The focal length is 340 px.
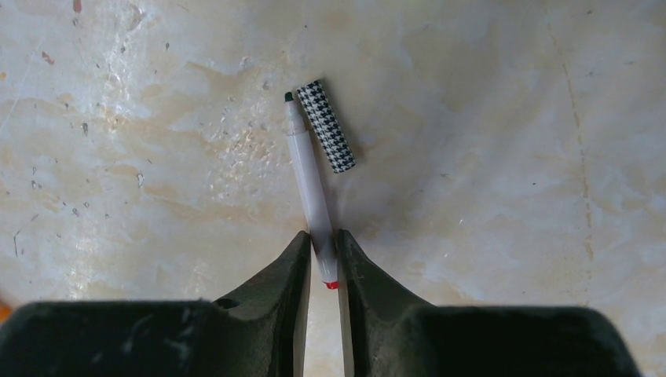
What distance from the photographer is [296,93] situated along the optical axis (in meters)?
0.13

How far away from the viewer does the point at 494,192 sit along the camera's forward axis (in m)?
0.14

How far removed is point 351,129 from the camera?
13.4cm

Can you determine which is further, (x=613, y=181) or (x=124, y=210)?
(x=124, y=210)

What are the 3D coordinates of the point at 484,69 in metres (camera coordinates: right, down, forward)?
(0.055, -0.044, 0.123)

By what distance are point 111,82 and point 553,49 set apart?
0.550 feet

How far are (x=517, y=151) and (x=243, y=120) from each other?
0.11 m

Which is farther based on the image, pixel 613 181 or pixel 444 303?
pixel 444 303

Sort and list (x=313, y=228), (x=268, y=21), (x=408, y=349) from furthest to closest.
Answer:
(x=313, y=228) > (x=268, y=21) > (x=408, y=349)

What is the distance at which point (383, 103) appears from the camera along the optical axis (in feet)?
0.43

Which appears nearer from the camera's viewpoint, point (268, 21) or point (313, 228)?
point (268, 21)

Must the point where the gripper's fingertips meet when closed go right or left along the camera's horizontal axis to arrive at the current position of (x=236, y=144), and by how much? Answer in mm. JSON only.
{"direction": "left", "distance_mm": 36}

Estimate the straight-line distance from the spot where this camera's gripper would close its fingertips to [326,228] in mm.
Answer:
5

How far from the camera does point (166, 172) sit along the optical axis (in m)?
0.15

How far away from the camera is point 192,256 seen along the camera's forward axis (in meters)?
0.16

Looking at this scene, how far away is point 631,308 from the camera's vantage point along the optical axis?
0.506ft

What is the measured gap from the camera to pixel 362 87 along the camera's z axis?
12.8 cm

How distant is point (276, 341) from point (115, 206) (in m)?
0.13

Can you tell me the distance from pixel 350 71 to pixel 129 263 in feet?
0.46

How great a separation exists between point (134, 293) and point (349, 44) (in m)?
0.16

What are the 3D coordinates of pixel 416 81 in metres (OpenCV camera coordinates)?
(0.031, -0.041, 0.126)

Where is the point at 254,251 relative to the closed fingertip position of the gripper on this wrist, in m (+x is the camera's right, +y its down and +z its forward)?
(-0.033, 0.008, 0.009)

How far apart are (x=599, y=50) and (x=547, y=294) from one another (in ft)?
0.34

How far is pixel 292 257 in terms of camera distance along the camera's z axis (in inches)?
4.27

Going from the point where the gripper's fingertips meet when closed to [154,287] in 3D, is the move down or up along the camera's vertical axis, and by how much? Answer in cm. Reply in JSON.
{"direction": "down", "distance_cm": 2.8}

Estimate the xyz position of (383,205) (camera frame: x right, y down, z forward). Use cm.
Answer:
(2.1, 0.6, 14.5)

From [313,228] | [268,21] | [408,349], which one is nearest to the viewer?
[408,349]
